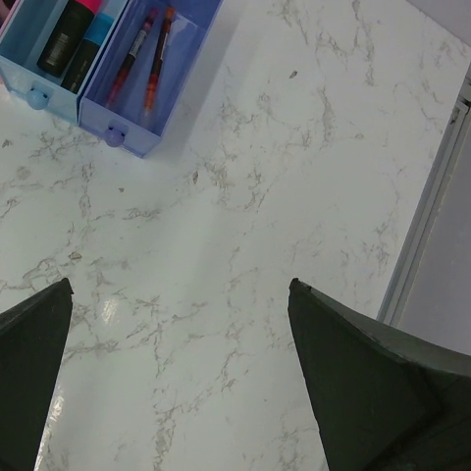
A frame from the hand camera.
I need to know whether the white label near (142,33) is less than 16 cm from the hand's fingertips.
1) Yes
2) No
2)
